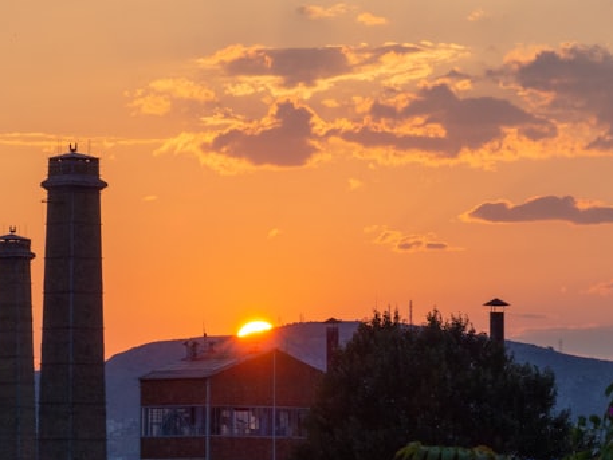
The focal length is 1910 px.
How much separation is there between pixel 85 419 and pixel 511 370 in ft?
100

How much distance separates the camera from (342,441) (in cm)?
4881

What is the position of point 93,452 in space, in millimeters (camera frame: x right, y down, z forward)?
(-8730, 9118, 77719)

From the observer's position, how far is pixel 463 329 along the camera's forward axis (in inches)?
2009

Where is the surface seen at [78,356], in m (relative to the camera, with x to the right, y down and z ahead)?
(-9.22, 5.10, 76.82)

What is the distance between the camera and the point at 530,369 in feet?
168

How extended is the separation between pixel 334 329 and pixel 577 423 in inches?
2487

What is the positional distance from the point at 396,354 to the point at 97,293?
29111 mm

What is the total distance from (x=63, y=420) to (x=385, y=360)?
29899 mm

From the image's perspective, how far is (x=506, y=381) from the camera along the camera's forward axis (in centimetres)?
4940

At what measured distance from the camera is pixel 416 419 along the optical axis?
4890cm

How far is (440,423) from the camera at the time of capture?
160 feet

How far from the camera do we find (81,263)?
253ft

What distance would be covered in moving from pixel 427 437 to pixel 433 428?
1.09 ft

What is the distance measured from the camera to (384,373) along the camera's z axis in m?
49.5

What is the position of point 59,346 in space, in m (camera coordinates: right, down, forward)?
(-9.94, 4.70, 76.49)

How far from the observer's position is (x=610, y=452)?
11.2 m
